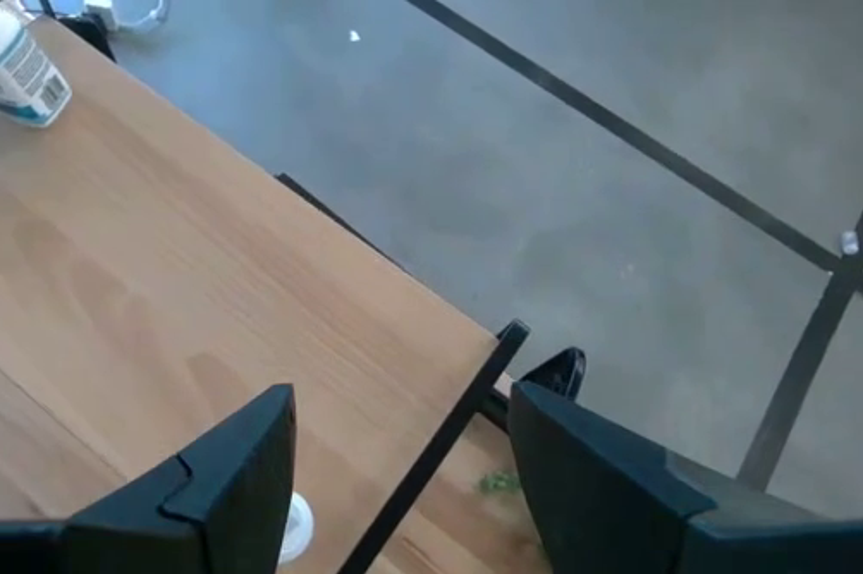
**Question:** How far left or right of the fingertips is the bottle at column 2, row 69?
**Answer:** Left: 223 millimeters

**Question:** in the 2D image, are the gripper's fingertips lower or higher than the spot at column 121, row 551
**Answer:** Higher

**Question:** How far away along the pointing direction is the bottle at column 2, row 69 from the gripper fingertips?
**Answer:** 259 millimeters

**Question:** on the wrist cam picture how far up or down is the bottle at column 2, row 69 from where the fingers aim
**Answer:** Up: 75 millimeters

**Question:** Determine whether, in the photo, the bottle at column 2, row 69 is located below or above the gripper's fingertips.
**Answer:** Above

